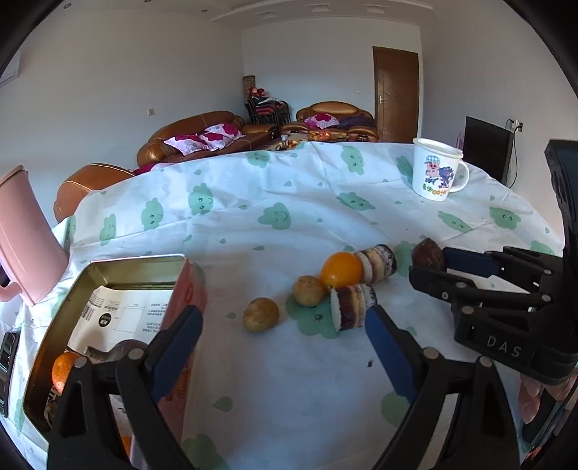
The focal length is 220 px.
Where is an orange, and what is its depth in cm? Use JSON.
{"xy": [342, 270], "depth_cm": 17.7}
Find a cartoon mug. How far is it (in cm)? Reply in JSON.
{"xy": [436, 160], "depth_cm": 27.6}
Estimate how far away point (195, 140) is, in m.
2.169
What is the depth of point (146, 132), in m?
2.090
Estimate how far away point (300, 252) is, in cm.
24.0
